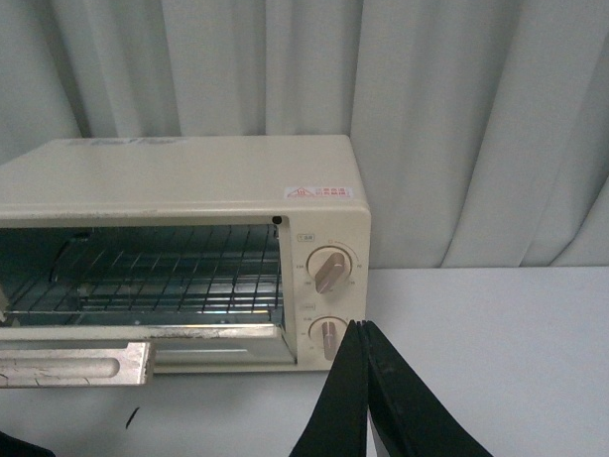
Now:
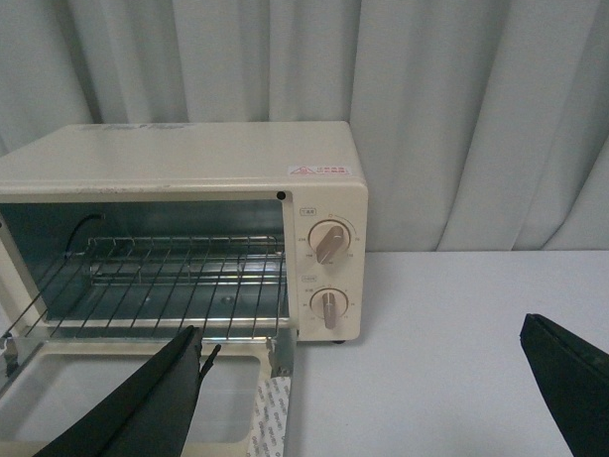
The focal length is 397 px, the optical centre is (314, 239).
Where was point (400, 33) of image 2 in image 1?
[404, 42]
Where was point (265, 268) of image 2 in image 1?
[257, 288]
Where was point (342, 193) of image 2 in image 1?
[343, 218]
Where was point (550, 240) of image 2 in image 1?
[560, 256]
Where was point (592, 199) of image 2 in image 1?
[605, 214]
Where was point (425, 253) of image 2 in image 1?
[429, 269]
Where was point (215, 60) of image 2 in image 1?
[208, 71]
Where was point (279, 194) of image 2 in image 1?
[275, 219]
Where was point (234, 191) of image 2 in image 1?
[226, 216]
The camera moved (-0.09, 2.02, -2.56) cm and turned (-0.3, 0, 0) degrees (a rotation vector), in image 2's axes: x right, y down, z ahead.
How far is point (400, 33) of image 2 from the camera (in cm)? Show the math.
Same point in image 1: (404, 42)
Lens distortion: small
With the camera's turn undone = (404, 42) rotated by (0.3, 0, 0) degrees = (404, 39)
Disparity in y = 39 - 33 = 6 px, too small to triangulate
Estimated depth ≈ 42.9 cm
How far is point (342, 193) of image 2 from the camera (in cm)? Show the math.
Same point in image 1: (343, 218)
Lens distortion: small
With the camera's turn undone = (343, 218) rotated by (0.3, 0, 0) degrees = (343, 216)
Disparity in y = 216 - 193 = 23 px
Pixels from centre = 216 - 239 = -23 px
Depth = (focal length * move down - pixels from centre * move ahead) / disparity = (397 * 2.02 - (-23) * (-2.56)) / 23 = (801.94 - 58.88) / 23 = 743.06 / 23 = 32.3 cm
